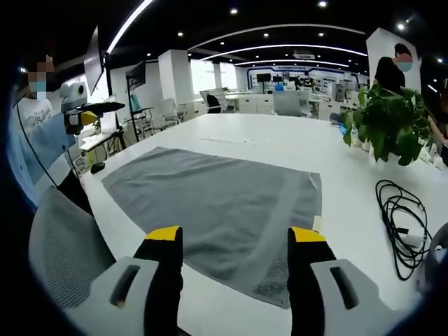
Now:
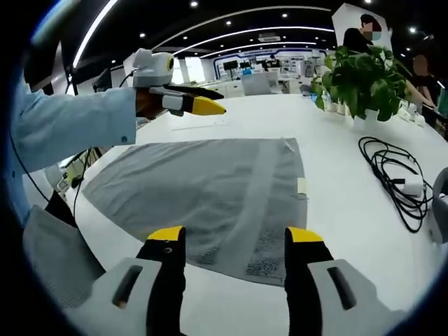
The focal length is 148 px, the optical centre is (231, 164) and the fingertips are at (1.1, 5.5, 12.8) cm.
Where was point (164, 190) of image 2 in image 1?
[189, 202]
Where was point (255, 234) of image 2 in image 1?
[269, 261]
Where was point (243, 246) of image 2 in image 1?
[257, 269]
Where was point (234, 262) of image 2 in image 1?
[246, 282]
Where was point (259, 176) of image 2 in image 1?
[280, 208]
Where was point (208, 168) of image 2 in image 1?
[234, 189]
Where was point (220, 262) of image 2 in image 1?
[235, 280]
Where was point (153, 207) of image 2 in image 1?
[177, 218]
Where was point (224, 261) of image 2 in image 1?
[238, 279]
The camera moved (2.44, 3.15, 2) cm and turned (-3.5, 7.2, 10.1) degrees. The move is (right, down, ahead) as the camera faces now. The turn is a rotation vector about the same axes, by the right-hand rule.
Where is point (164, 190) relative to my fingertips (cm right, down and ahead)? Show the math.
In image 1: (189, 202)
Lens distortion: too large to triangulate
Estimated depth ≈ 28.5 cm
Right of the camera ≈ -14.1 cm
Down from the camera ≈ 5.4 cm
Offset = (right, down, depth) - fingertips = (-14.1, 5.4, 28.5) - (1.1, 5.5, 12.8) = (-15.2, -0.1, 15.7) cm
If I closed now, would that point be between the fingertips? no
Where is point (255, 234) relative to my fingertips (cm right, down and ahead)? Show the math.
In image 1: (269, 261)
Lens distortion: too large to triangulate
Estimated depth ≈ 17.5 cm
Right of the camera ≈ 3.2 cm
Down from the camera ≈ 9.2 cm
Offset = (right, down, depth) - fingertips = (3.2, 9.2, 17.5) - (1.1, 5.5, 12.8) = (2.1, 3.7, 4.7) cm
If I closed now, would that point be between the fingertips? no
